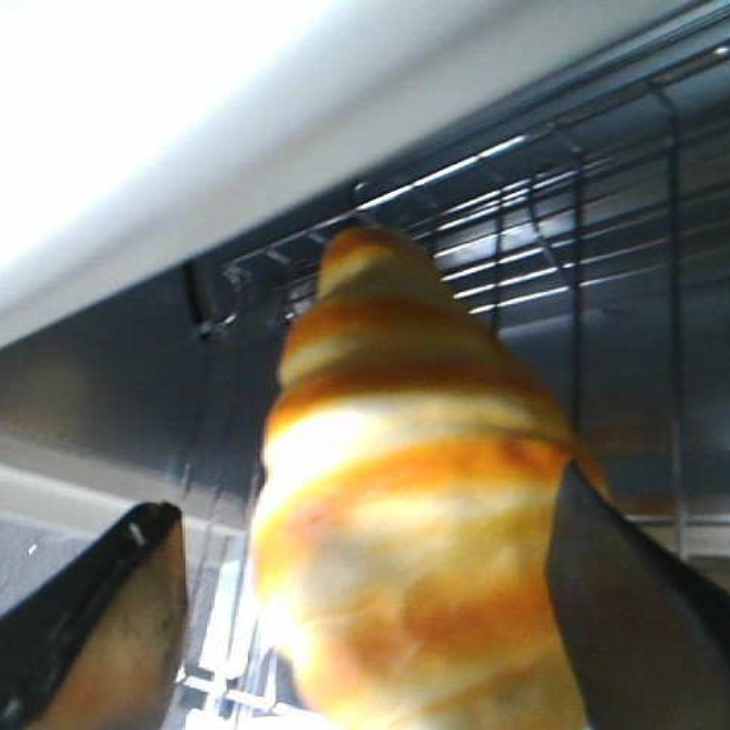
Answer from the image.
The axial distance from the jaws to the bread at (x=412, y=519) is 0.9 cm.
